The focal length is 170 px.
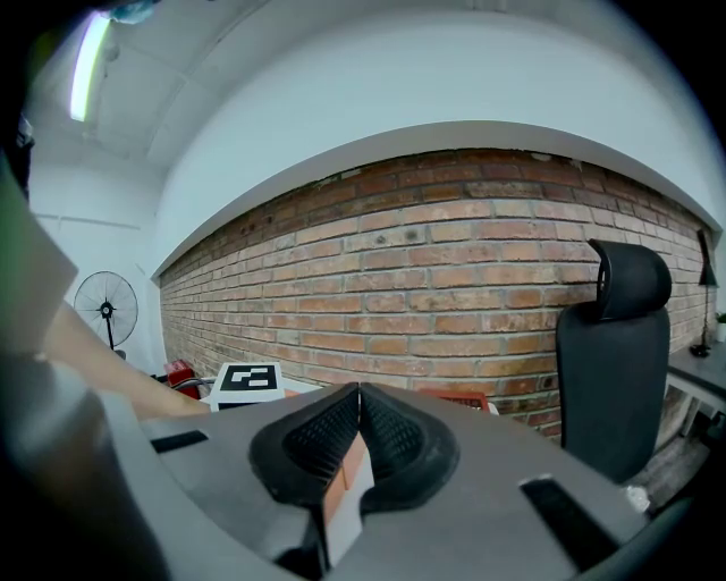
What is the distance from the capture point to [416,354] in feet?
1.38

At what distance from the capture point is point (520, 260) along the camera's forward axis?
329 millimetres

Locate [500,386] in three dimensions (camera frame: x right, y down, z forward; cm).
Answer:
(35.1, 23.9, 33.9)

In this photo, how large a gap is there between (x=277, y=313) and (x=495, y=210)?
741 millimetres

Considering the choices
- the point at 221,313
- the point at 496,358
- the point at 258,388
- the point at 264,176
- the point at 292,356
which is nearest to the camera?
the point at 258,388

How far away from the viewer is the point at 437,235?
40.1cm

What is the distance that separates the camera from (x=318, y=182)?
0.52 meters

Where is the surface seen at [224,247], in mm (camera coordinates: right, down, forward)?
(-717, -232, 724)

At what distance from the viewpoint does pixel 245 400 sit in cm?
10.8

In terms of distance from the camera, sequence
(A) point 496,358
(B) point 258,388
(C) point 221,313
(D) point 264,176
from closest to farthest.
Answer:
(B) point 258,388 < (A) point 496,358 < (D) point 264,176 < (C) point 221,313

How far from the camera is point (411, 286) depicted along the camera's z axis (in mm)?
424

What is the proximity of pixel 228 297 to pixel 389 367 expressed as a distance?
78.4 cm

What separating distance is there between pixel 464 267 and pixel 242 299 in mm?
828

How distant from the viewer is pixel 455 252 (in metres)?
0.39

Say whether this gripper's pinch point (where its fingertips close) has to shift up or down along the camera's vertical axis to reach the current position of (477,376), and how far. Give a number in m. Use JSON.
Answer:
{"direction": "down", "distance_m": 0.157}

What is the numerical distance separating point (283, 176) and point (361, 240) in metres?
0.31

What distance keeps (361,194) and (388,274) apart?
0.835 feet

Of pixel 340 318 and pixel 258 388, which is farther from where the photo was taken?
pixel 340 318

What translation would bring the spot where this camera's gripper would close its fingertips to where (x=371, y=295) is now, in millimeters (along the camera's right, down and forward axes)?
(28, -46, 354)

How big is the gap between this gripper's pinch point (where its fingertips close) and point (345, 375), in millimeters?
431

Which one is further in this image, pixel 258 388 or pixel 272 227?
pixel 272 227

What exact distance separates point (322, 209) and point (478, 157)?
0.49 m

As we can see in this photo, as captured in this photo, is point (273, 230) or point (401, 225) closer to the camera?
point (401, 225)

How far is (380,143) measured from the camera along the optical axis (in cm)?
33.9

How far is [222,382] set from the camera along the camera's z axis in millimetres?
118

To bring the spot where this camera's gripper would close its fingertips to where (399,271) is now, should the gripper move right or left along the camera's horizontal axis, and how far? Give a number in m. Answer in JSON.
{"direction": "right", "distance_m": 0.100}

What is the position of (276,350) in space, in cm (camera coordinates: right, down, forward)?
(-32.8, 21.3, 58.5)
